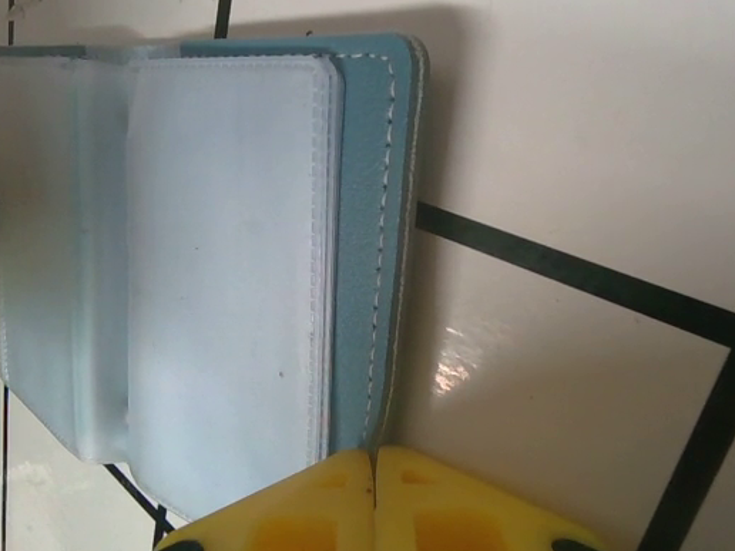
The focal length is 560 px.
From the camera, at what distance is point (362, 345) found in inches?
3.27

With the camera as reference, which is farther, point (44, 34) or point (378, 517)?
point (44, 34)

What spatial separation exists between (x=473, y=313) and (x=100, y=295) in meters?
0.08

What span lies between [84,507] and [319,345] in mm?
135

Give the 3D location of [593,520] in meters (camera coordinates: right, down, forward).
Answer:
(0.030, 0.033, 0.075)

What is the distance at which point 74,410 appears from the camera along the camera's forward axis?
13.1 cm

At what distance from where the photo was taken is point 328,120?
0.08 meters

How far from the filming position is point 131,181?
0.11m

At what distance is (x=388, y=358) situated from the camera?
83 millimetres

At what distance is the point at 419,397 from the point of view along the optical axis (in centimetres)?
9.0

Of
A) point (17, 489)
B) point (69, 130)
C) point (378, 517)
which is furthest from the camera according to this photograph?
point (17, 489)

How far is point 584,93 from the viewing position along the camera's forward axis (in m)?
0.07

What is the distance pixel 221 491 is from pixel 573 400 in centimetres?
6.7

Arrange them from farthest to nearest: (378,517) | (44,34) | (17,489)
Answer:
(17,489), (44,34), (378,517)

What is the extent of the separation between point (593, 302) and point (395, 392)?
35 millimetres

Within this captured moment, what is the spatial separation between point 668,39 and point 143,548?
166mm

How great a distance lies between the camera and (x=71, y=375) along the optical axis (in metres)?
0.13

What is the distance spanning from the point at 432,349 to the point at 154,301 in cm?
5.7

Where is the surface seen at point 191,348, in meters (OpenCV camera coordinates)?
(-0.033, 0.013, 0.104)

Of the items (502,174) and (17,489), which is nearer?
(502,174)

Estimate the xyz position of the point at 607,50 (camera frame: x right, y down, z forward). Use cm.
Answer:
(2.9, -2.7, 6.7)

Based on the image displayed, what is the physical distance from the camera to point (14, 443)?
0.672 feet

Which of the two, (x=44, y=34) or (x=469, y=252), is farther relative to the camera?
(x=44, y=34)
